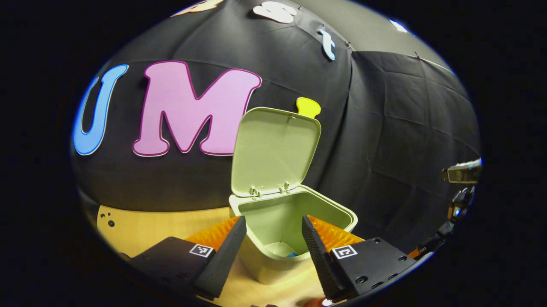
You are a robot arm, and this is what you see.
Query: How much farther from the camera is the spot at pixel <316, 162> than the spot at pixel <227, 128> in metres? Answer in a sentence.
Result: The depth of the spot at pixel <316, 162> exceeds that of the spot at pixel <227, 128> by 0.351 m.
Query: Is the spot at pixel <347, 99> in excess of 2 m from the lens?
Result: No.
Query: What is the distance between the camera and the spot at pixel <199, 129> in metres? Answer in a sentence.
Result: Judging by eye, the spot at pixel <199, 129> is 0.333 m from the camera.
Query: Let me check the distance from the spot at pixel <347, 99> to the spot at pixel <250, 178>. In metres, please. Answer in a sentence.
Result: A straight line from the spot at pixel <347, 99> to the spot at pixel <250, 178> would be 0.842 m long.
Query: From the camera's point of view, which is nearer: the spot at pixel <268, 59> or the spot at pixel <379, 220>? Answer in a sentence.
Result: Of the two, the spot at pixel <268, 59> and the spot at pixel <379, 220>, the one nearest the camera is the spot at pixel <268, 59>.
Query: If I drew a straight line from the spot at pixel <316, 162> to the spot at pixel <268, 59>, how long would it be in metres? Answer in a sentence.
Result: A straight line from the spot at pixel <316, 162> to the spot at pixel <268, 59> would be 0.611 m long.
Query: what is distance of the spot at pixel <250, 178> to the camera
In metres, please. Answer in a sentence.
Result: The depth of the spot at pixel <250, 178> is 0.260 m.
